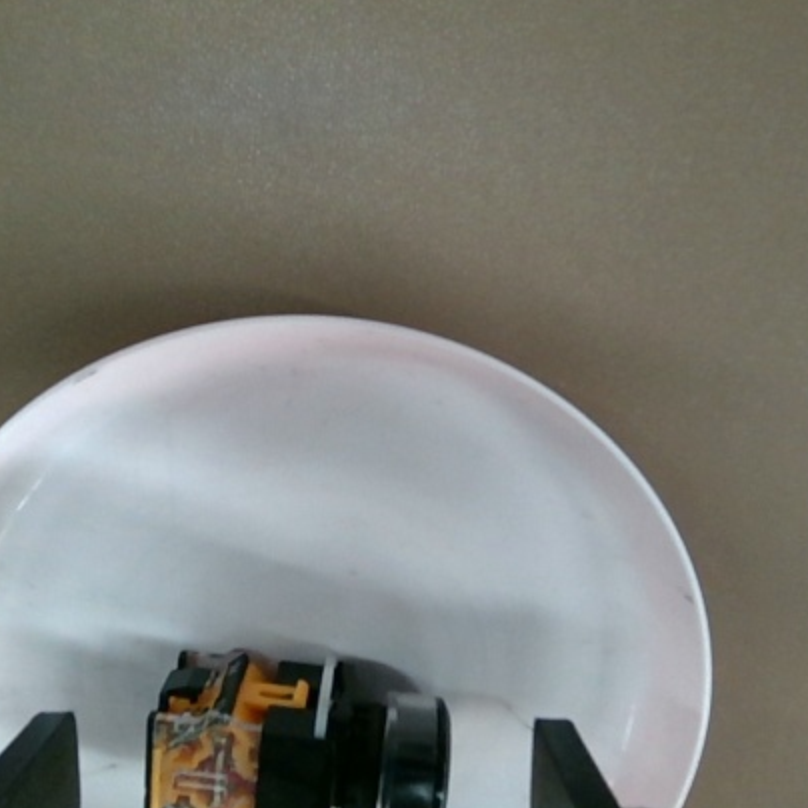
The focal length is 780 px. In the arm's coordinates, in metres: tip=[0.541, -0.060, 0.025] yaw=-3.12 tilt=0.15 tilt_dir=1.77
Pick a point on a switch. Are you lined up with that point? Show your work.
Switch: pixel (291, 755)
Spot straight below the gripper: (311, 725)
Error right in the image ≈ -0.004 m
Error up in the image ≈ -0.004 m
Image right, in the arm's axes = (cos(yaw), sin(yaw)) = (cos(-3.12), sin(-3.12)) = (-1.000, -0.022)
Image up, in the arm's axes = (-sin(yaw), cos(yaw)) = (0.022, -1.000)
Move = error right * image right + error up * image up = -0.004 * (-1.000, -0.022) + (-0.004) * (0.022, -1.000) = (0.004, 0.004) m
New position = tip + move = (0.541, -0.060) + (0.004, 0.004) = (0.545, -0.056) m
Length of the move = sqrt(0.004^2 + 0.004^2) = 0.006 m
Lined up (within 0.02 m)? 0.006 < 0.02, so yes
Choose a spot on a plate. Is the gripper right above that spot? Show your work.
Plate: pixel (319, 353)
Spot straight below the gripper: (311, 725)
Error right in the image ≈ 0.004 m
Error up in the image ≈ 0.079 m
Image right, in the arm's axes = (cos(yaw), sin(yaw)) = (cos(-3.12), sin(-3.12)) = (-1.000, -0.022)
Image up, in the arm's axes = (-sin(yaw), cos(yaw)) = (0.022, -1.000)
Move = error right * image right + error up * image up = 0.004 * (-1.000, -0.022) + 0.079 * (0.022, -1.000) = (-0.002, -0.079) m
New position = tip + move = (0.541, -0.060) + (-0.002, -0.079) = (0.539, -0.139) m
Length of the move = sqrt((-0.002)^2 + (-0.079)^2) = 0.079 m
Lined up (within 0.02 m)? 0.079 >= 0.02, so no
